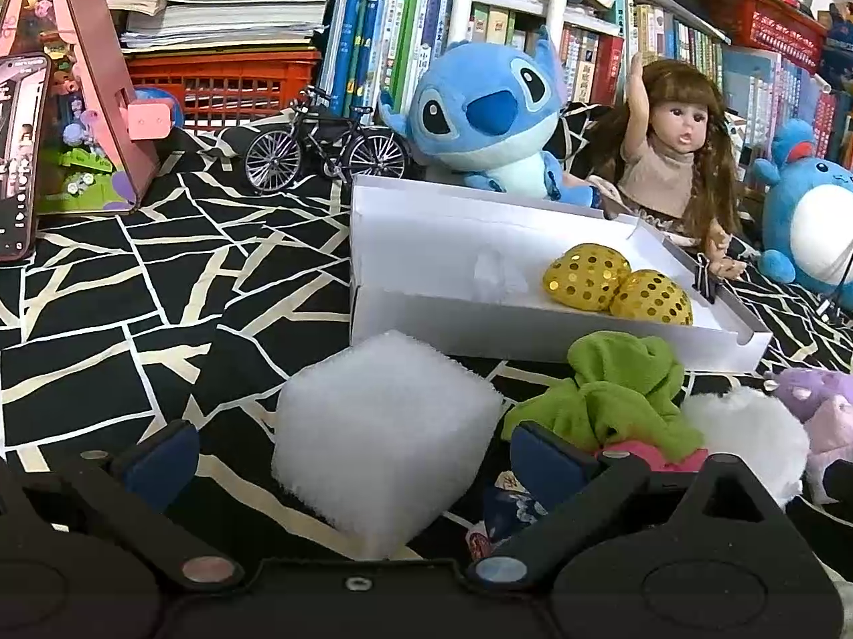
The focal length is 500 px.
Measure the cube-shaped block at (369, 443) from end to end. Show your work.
Real size ≈ 7.3 cm
Opposite edges: (312, 508), (446, 357)
Apparent size = √((446 − 312)² + (508 − 357)²) = 202 px
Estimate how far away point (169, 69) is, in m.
0.464
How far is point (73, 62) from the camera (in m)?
0.347
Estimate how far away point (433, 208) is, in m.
0.452
